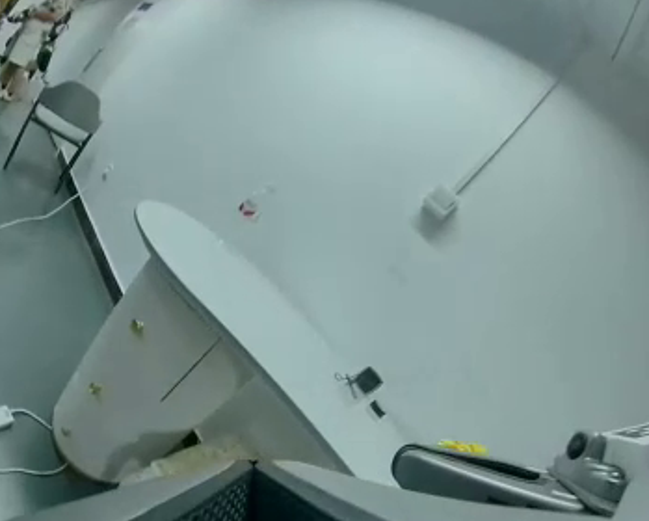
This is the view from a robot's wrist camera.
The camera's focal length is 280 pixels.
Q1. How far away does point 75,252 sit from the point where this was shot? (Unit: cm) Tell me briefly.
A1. 128.5 centimeters, roughly.

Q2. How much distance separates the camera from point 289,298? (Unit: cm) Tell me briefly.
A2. Looks like 101.0 centimeters.

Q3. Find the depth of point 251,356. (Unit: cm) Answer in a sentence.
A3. I'd say 39.9 centimeters.

